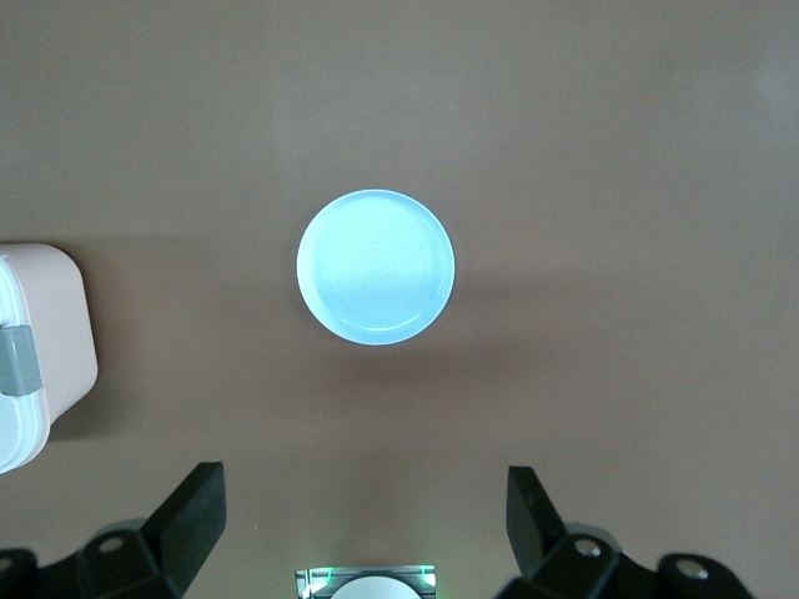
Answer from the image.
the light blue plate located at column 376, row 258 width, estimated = 7.2 inches
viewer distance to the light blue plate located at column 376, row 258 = 22.8 inches
